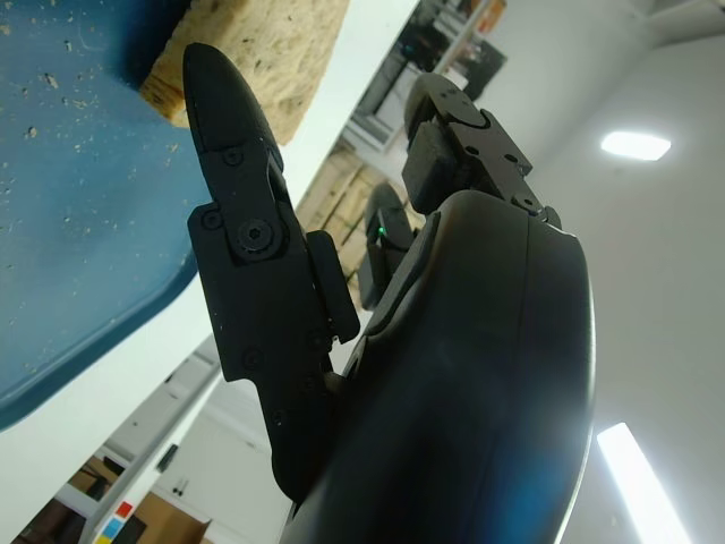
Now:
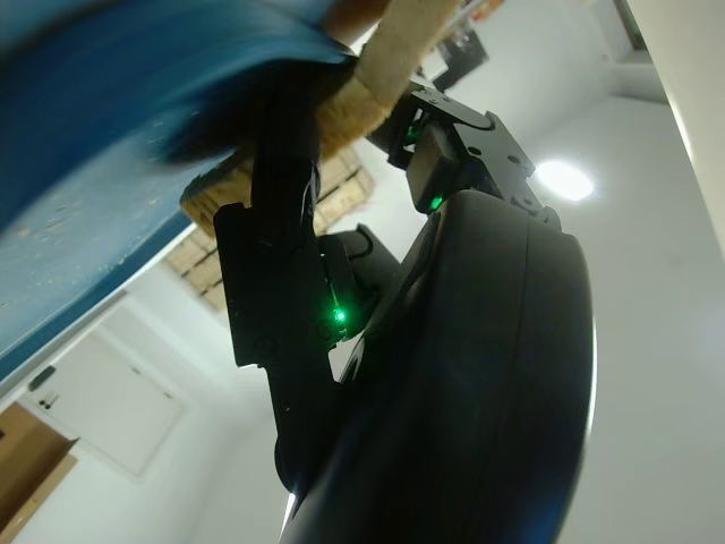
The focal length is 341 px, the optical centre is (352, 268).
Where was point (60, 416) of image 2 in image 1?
[192, 500]
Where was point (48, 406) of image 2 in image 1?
[180, 492]
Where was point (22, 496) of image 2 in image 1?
out of view
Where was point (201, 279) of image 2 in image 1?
hidden
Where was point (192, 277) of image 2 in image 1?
hidden
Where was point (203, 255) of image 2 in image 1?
hidden
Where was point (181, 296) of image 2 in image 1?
hidden
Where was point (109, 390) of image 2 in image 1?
[229, 467]
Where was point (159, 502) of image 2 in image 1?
out of view
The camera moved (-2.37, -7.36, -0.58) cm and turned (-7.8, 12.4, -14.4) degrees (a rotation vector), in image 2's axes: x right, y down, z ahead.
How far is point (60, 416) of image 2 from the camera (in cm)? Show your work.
Match in image 1: (192, 500)
Lens distortion: small
Without the rotation = (192, 500) rotated by (7.8, -12.4, 14.4) degrees = (54, 408)
Parallax in y = 408 − 416 = -8 px, too small to triangulate
Estimated depth ≈ 256.1 cm
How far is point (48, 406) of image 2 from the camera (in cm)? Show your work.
Match in image 1: (180, 492)
Lens distortion: small
Without the rotation = (180, 492) rotated by (7.8, -12.4, 14.4) degrees = (40, 399)
Parallax in x = 40 − 48 = -8 px, too small to triangulate
Estimated depth ≈ 253.5 cm
